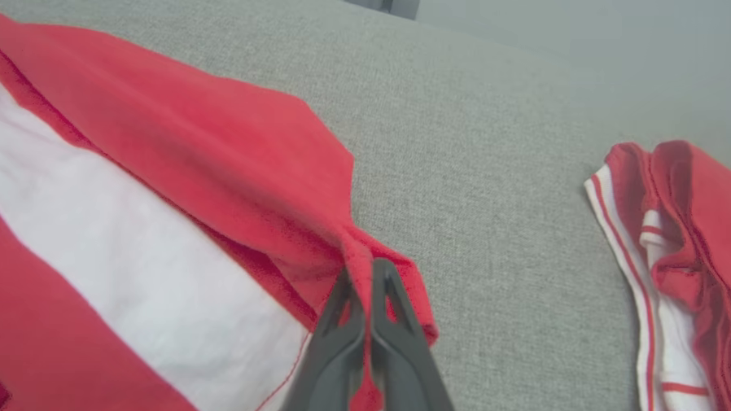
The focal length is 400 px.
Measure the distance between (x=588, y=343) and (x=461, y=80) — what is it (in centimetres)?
17.9

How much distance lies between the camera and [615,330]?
18.1 centimetres

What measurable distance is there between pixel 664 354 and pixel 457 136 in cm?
14.3

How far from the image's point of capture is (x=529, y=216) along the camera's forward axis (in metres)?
0.211

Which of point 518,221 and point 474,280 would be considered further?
point 518,221

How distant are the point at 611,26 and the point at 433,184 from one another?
1.934 ft

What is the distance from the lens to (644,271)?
0.200 metres

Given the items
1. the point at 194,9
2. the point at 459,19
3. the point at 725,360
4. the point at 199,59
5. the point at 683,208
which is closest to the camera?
the point at 725,360

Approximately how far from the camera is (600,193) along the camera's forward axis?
223 millimetres

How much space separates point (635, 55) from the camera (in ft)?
2.106

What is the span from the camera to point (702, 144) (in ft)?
0.984

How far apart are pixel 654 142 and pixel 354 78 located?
21.5cm

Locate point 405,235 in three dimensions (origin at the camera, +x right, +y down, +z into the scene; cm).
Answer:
(1.8, 1.4, 18.6)

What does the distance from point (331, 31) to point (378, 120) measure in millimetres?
97

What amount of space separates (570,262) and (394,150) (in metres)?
0.104

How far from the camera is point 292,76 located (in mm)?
238

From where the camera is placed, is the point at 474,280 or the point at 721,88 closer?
the point at 474,280

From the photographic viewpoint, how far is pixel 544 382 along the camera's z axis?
0.161m

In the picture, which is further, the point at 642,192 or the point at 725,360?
the point at 642,192

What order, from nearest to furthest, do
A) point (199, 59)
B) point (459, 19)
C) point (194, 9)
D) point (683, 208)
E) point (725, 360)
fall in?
1. point (725, 360)
2. point (683, 208)
3. point (199, 59)
4. point (194, 9)
5. point (459, 19)

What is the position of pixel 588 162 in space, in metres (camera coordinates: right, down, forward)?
(0.136, -0.026, 0.249)

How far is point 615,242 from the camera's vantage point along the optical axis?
0.209 metres

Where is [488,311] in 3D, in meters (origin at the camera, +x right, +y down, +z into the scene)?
(0.052, 0.045, 0.173)
